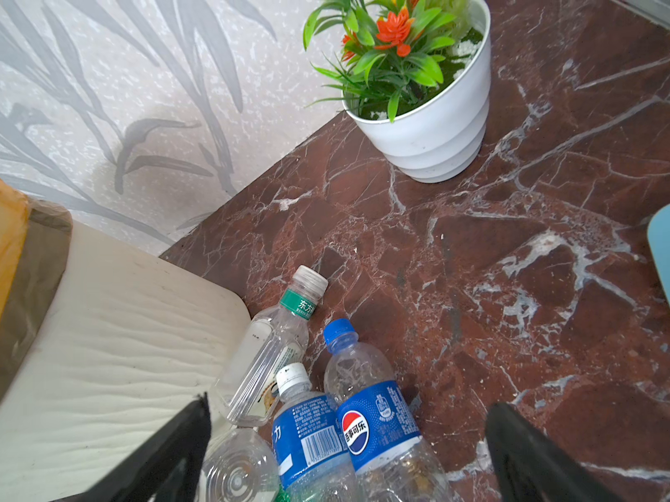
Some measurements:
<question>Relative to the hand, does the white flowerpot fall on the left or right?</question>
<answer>right</answer>
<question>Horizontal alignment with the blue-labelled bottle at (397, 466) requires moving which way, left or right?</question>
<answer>right</answer>
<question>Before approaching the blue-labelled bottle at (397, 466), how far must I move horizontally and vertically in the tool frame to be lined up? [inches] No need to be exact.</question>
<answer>right: 1 in, down: 5 in</answer>
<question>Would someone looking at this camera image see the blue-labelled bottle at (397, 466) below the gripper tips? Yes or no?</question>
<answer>yes</answer>
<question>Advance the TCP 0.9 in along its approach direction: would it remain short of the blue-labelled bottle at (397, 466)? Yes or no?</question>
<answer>yes</answer>
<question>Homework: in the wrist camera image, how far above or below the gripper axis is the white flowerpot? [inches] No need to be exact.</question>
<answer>up: 2 in</answer>
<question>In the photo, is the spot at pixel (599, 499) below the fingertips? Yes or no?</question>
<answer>yes</answer>
